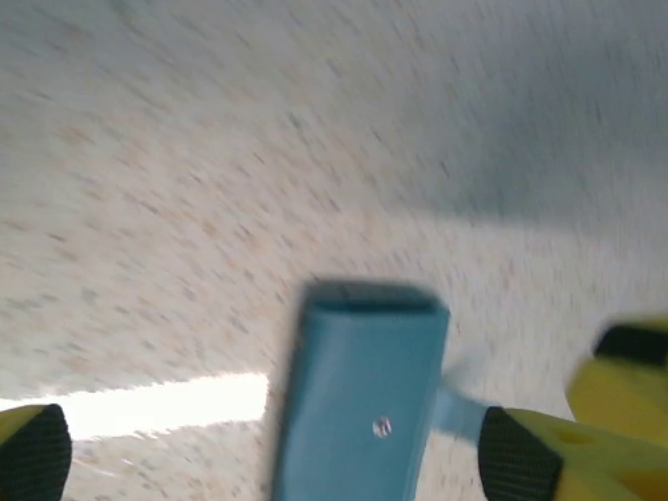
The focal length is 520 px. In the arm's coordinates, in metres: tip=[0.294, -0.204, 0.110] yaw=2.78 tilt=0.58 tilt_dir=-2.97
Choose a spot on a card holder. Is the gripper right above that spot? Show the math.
Card holder: at (360, 410)
Where the gripper would land: (131, 293)
Gap right in the picture ≈ 0.089 m
Gap up in the picture ≈ -0.059 m
Picture right, in the arm's axes = (cos(yaw), sin(yaw)) = (cos(2.78), sin(2.78)) = (-0.935, 0.354)
Picture up, in the arm's axes = (-sin(yaw), cos(yaw)) = (-0.354, -0.935)
Move = gap right × picture right + gap up × picture up = 0.089 × (-0.935, 0.354) + (-0.059) × (-0.354, -0.935) = (-0.062, 0.087) m
Goal = tip + move = (0.294, -0.204) + (-0.062, 0.087) = (0.232, -0.117) m
Length of the move = √((-0.062)² + 0.087²) = 0.107 m
Lined up (within 0.02 m)? 0.107 ≥ 0.02, so no
